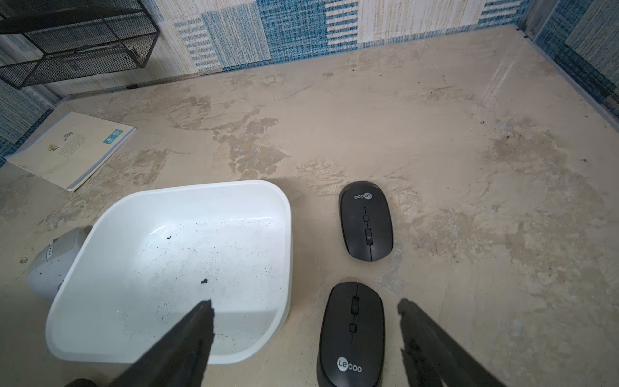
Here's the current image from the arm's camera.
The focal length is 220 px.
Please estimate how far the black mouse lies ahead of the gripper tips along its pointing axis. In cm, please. around 6.2 cm
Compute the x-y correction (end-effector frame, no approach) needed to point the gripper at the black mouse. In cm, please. right: 4.2 cm; down: 11.2 cm
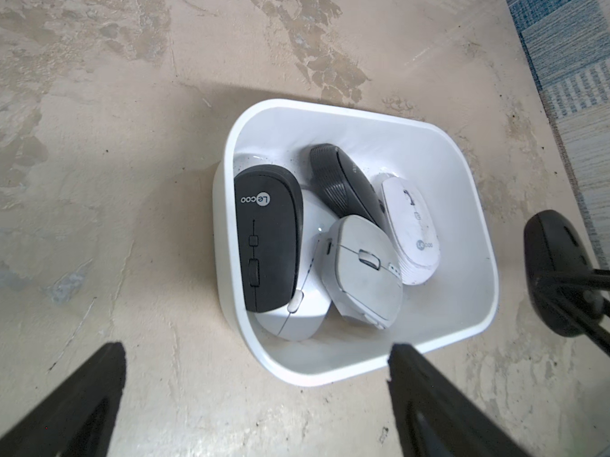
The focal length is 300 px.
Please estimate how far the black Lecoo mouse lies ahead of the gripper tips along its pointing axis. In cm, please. around 10.1 cm
